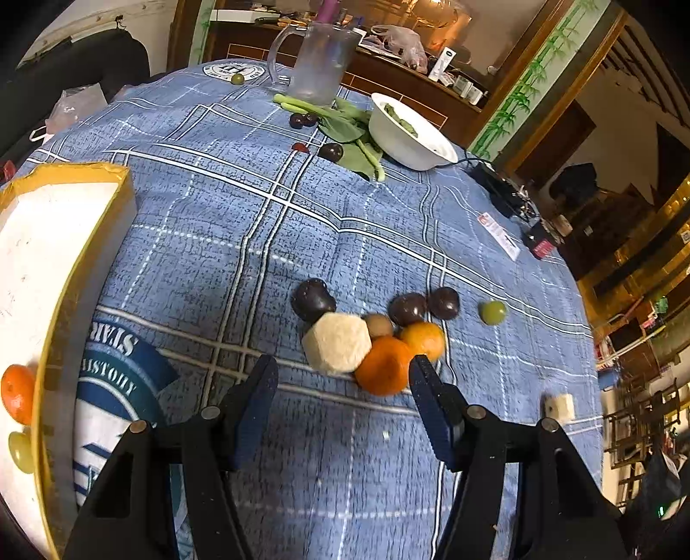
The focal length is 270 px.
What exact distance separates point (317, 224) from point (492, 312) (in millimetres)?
179

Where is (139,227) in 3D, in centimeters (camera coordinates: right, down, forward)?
(-15.3, -4.7, 15.1)

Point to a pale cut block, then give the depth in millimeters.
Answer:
(339,343), 134 millimeters

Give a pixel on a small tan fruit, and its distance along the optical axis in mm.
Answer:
[380, 324], 165 mm

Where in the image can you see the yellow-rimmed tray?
(82,267)

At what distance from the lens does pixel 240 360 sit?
0.452 feet

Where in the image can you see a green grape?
(20, 450)

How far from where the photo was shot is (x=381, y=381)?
14.0 centimetres

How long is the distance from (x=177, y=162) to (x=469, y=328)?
0.959 feet

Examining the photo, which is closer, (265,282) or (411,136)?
(265,282)

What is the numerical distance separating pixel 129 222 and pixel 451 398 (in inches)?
8.87

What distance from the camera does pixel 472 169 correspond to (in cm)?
45.2

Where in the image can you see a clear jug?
(321, 63)

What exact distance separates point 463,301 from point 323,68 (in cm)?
36.5

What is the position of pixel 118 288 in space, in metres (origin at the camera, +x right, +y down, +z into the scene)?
(-0.145, -0.001, 0.125)

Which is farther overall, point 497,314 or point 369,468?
point 497,314

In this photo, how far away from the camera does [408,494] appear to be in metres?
0.127

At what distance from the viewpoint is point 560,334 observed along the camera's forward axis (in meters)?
0.288

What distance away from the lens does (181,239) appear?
6.27 inches

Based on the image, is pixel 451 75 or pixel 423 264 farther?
pixel 451 75

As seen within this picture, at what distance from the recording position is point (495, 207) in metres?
0.405

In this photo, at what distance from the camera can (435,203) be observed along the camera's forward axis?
30.6 cm
